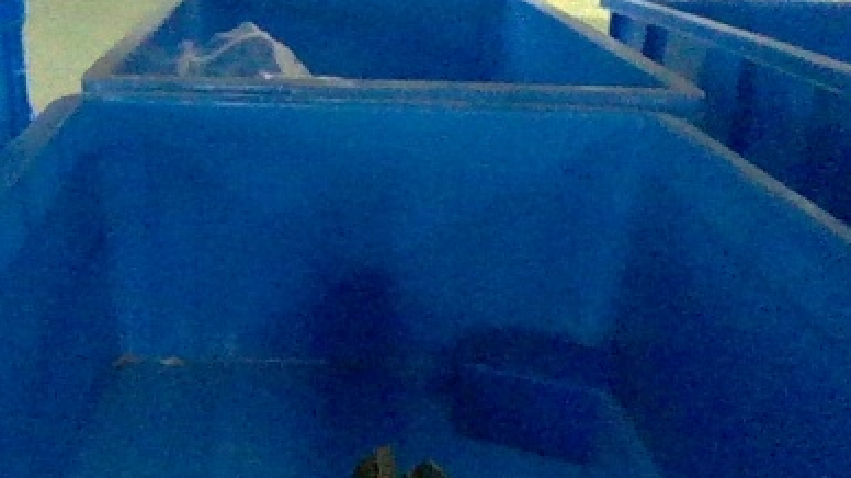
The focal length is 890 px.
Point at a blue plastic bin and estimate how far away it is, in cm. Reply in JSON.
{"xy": [483, 25], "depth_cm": 89.2}
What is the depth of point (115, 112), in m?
0.456
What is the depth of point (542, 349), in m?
0.450
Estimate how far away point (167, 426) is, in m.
0.457
